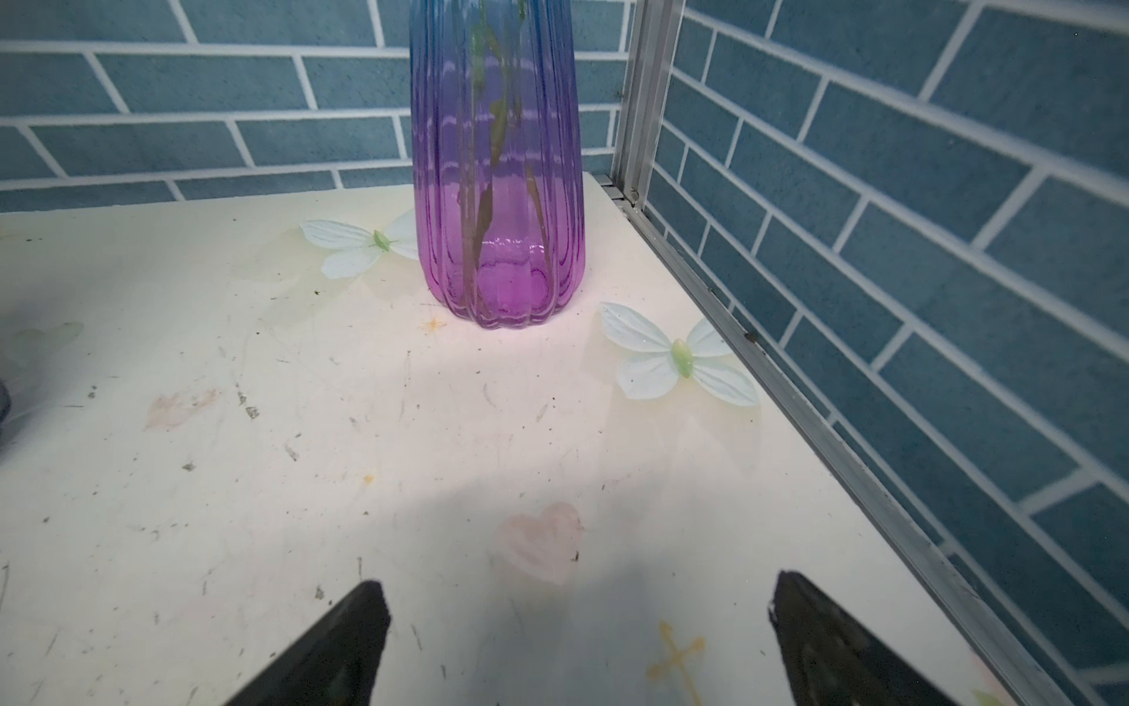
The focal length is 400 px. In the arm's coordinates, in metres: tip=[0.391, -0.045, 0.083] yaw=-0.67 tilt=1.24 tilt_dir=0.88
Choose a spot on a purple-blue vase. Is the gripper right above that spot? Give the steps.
Purple-blue vase: pixel (497, 183)
Going straight down, the gripper lands at: (555, 664)
Offset right in the picture ≈ -0.040 m
Offset up in the picture ≈ 0.189 m
Picture right, in the arm's axes = (cos(yaw), sin(yaw)) = (cos(-0.67), sin(-0.67)) = (0.784, -0.621)
Picture up, in the arm's axes = (-sin(yaw), cos(yaw)) = (0.621, 0.784)
Move = offset right * picture right + offset up * picture up = -0.040 * (0.784, -0.621) + 0.189 * (0.621, 0.784) = (0.086, 0.173) m
New position = tip + move = (0.391, -0.045) + (0.086, 0.173) = (0.477, 0.128) m
Length of the move = sqrt(0.086^2 + 0.173^2) = 0.193 m
Lined up (within 0.02 m)? 0.193 >= 0.02, so no
